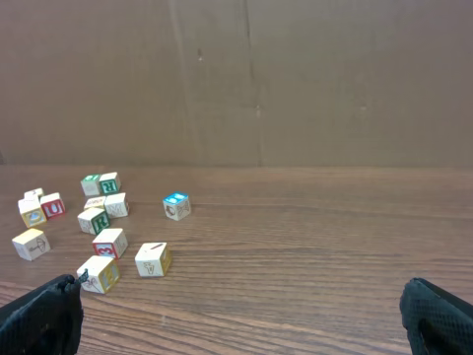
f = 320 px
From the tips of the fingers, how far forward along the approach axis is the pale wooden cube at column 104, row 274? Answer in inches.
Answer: 8.4 in
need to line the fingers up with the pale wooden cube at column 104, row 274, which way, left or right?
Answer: Left
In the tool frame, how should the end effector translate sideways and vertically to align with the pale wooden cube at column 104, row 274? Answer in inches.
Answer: 6.6 in left / 7.2 in down
